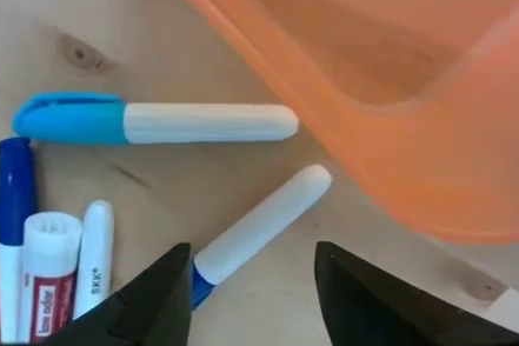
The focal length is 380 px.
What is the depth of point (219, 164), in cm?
12.3
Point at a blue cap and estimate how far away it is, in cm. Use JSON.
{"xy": [77, 120], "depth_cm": 11.5}
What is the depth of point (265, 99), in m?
0.115
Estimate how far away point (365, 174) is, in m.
0.117
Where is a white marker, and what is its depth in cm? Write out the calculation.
Pixel: (257, 228)
Edge pixels: (242, 218), (264, 244)
Size in pixels = √((264 - 242)² + (244 - 218)²) = 34 px
Real size ≈ 1.1 cm
Depth = focal length · real size / size in pixels = 380 · 1.1 / 34 = 12.3 cm
